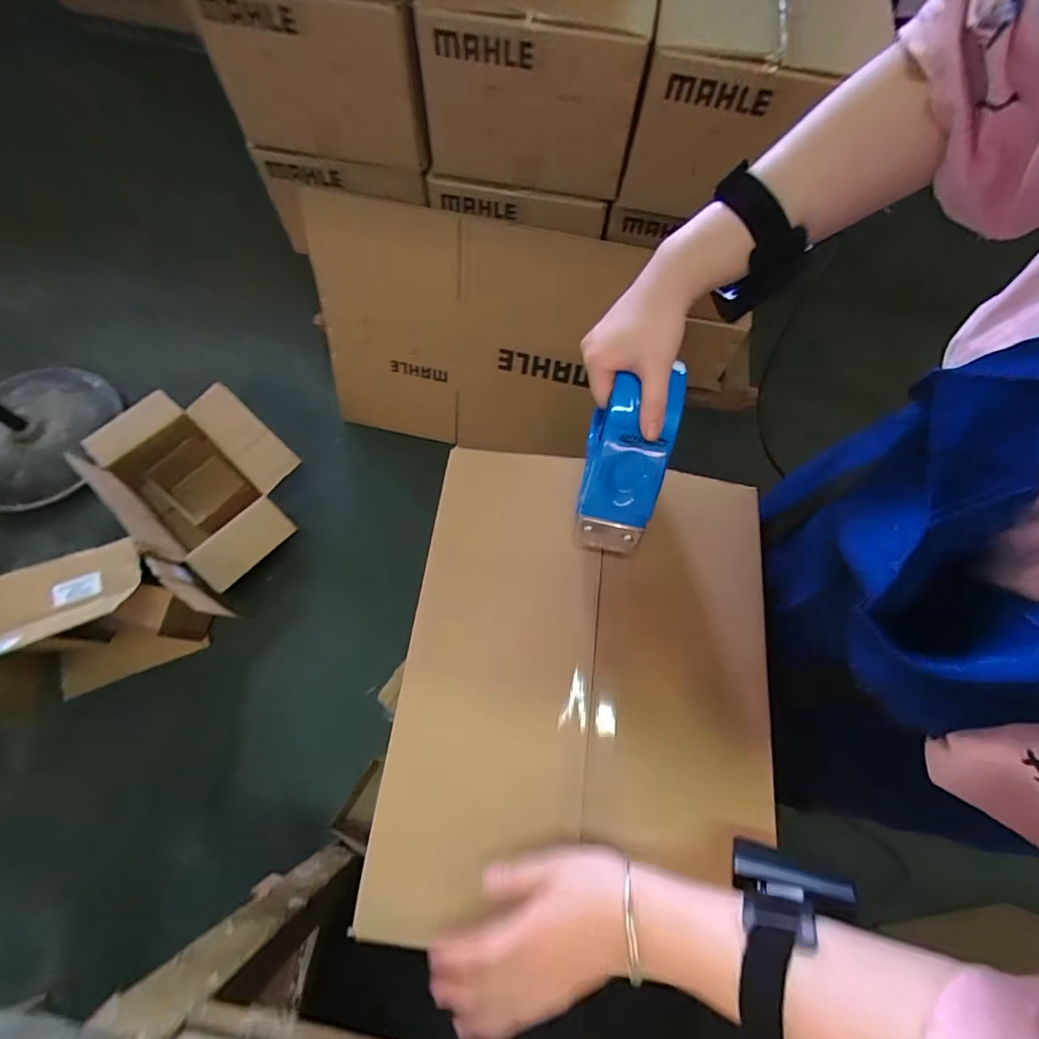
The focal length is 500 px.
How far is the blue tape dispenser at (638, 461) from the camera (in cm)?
41.6
